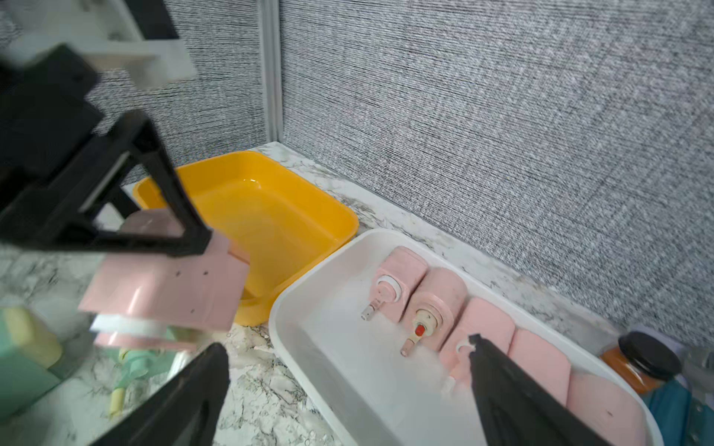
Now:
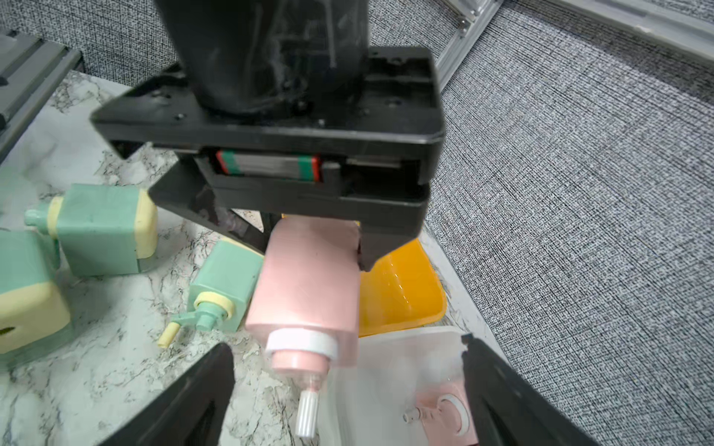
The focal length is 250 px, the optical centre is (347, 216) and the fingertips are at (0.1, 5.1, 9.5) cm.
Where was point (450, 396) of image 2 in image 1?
[382, 277]
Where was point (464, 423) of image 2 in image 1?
[396, 287]
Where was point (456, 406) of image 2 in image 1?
[387, 281]
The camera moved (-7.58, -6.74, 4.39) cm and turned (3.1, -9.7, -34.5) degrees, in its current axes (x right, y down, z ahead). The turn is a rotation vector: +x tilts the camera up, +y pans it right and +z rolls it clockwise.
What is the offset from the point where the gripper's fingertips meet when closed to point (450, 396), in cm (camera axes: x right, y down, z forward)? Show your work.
Same point in image 1: (382, 277)
Lens distortion: small, but non-square pixels can throw off triangulation
Depth by eye ≈ 28.1 cm
Right of the camera ≈ 11.5 cm
Down from the camera ≈ 18.9 cm
Offset = (right, down, depth) - fingertips = (11.5, 18.9, 28.1) - (0.1, 5.1, 9.5) = (11.4, 13.8, 18.6) cm
Is that point where the fingertips would close? no
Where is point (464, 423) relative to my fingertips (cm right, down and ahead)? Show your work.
Same point in image 1: (396, 287)
Lens distortion: small, but non-square pixels can throw off triangulation
Depth by eye ≈ 26.7 cm
Right of the camera ≈ 12.5 cm
Down from the camera ≈ 20.6 cm
Offset = (right, down, depth) - fingertips = (12.5, 20.6, 26.7) - (0.1, 5.1, 9.5) = (12.4, 15.5, 17.2) cm
Is that point where the fingertips would close? no
